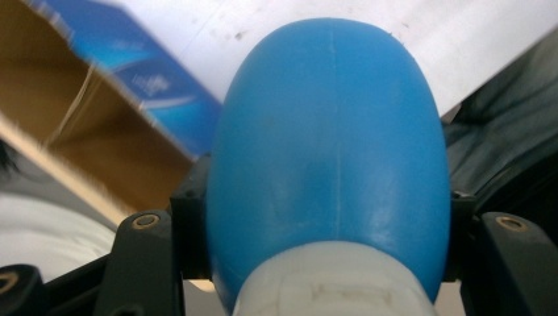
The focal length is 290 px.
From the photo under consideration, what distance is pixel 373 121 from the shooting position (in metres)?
0.067

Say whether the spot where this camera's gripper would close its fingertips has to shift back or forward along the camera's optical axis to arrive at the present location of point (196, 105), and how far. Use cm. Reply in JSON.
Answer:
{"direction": "forward", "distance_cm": 21.0}

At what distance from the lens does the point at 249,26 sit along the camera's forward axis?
13.97 inches

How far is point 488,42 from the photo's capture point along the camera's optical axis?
34.0 cm

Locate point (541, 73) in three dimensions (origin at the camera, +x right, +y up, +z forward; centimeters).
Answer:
(40.0, 13.0, 43.3)

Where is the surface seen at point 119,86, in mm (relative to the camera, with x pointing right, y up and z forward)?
(-131, 59, 232)

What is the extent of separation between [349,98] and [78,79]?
0.385 metres

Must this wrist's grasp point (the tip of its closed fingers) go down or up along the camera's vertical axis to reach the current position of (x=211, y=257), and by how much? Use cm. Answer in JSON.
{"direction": "down", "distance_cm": 1.8}

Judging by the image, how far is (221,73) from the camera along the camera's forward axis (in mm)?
377

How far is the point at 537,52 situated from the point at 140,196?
581 millimetres

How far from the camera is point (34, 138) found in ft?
0.832

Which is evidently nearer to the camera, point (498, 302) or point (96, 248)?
point (498, 302)

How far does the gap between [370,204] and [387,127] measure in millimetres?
19

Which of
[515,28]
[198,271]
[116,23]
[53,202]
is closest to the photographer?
[198,271]

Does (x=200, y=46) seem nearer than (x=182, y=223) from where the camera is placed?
No

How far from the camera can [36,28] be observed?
0.292 meters

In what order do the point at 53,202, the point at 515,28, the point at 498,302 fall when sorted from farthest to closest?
the point at 53,202 > the point at 515,28 > the point at 498,302

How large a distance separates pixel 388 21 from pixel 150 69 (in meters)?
0.278

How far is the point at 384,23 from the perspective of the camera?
13.46 inches

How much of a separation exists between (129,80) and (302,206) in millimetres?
242

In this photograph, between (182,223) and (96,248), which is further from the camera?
(96,248)

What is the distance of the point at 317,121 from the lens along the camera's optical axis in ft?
0.220

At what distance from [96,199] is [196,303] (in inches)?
49.50

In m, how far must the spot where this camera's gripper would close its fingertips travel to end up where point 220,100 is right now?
0.305

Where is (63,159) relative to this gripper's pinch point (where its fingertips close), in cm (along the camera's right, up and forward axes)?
(-20.7, 0.6, 14.6)

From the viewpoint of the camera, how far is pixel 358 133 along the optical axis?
66mm

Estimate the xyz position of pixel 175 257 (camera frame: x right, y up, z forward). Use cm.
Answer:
(-2.4, -2.3, 6.5)
